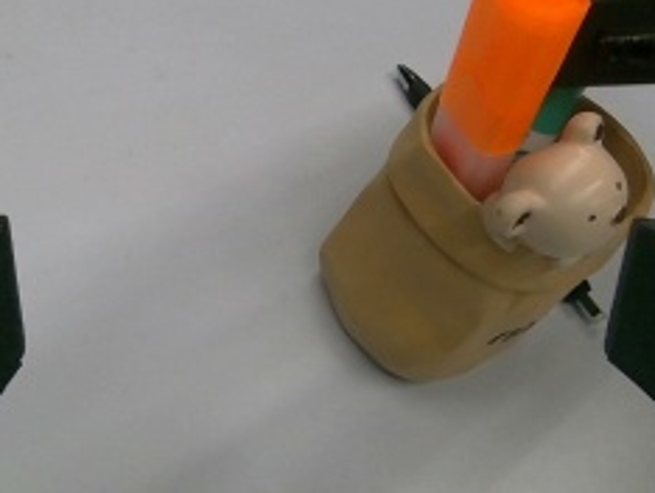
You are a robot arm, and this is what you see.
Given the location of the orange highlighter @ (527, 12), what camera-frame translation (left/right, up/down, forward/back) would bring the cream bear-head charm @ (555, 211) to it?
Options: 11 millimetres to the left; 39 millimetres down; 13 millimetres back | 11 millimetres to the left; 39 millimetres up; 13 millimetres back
11 millimetres to the left; 39 millimetres up; 13 millimetres back
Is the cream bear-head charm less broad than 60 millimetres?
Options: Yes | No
Yes
